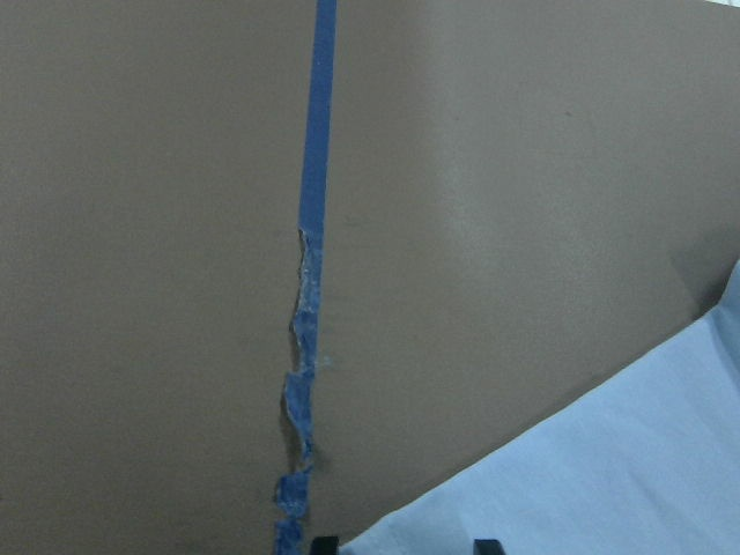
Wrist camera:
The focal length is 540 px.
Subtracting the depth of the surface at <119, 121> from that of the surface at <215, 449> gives -0.06 m.
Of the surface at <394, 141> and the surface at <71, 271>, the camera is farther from the surface at <394, 141>.
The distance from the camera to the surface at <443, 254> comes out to 0.21 m.
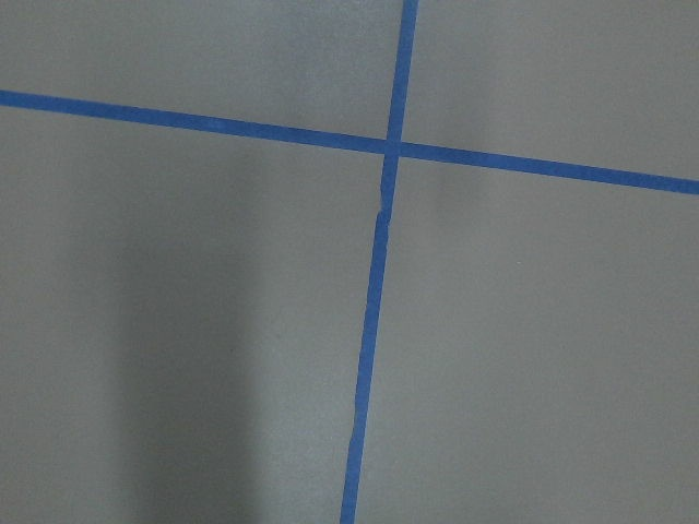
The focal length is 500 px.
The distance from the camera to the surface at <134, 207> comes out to 0.34 m.
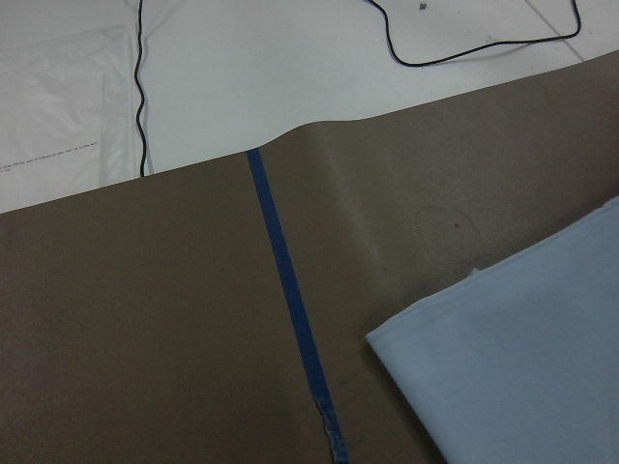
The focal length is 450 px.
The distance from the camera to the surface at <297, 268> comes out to 0.30 m.
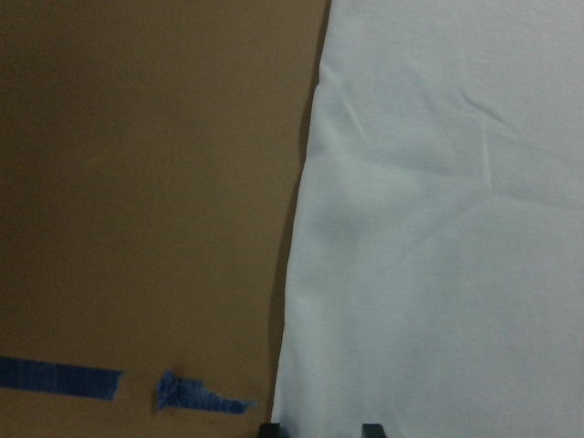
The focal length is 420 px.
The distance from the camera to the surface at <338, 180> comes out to 0.17 m.
